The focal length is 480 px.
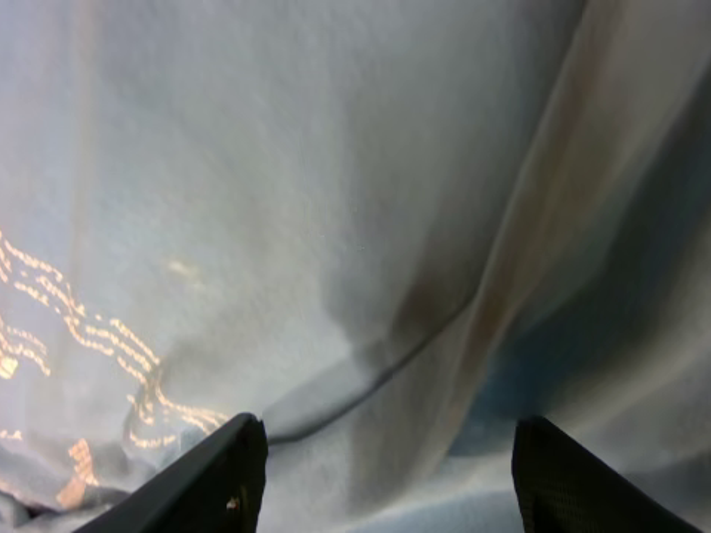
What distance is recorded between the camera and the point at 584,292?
0.319 feet

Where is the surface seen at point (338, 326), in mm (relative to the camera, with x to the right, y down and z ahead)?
(-4, 16, 130)

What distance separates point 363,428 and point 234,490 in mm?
68

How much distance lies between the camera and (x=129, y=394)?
0.617 ft

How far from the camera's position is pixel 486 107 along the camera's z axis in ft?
0.291

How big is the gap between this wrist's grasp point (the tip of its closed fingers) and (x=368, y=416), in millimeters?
48

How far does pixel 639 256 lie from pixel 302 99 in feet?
0.245

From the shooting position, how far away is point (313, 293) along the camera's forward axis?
128 mm

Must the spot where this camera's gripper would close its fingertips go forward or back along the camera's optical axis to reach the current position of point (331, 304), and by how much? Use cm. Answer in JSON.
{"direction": "forward", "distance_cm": 3.3}

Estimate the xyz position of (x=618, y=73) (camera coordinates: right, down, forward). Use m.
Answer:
(0.044, -0.033, 0.078)

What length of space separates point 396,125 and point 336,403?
0.285 feet

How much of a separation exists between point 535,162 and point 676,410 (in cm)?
6.7

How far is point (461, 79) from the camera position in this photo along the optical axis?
3.46 inches

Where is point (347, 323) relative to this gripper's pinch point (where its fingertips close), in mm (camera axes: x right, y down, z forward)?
(-8, -19, 34)

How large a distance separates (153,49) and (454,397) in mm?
109

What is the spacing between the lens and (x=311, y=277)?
0.125 meters

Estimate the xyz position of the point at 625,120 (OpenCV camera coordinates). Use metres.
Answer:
(0.047, -0.026, 0.080)

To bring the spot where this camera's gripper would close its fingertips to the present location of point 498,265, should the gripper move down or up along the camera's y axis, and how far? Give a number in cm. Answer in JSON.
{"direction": "up", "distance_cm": 3.5}

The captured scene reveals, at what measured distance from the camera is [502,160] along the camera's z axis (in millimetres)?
92

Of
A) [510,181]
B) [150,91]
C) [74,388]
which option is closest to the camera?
[510,181]

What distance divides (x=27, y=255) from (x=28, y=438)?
12.7 cm

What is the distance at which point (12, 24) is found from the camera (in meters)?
0.120

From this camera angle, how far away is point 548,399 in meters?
0.111

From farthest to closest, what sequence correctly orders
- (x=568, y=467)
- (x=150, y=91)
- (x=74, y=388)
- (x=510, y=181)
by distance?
(x=74, y=388) > (x=150, y=91) > (x=510, y=181) > (x=568, y=467)

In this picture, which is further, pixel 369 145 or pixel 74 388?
pixel 74 388

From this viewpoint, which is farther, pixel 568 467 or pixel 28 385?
pixel 28 385

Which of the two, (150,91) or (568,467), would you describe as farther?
(150,91)
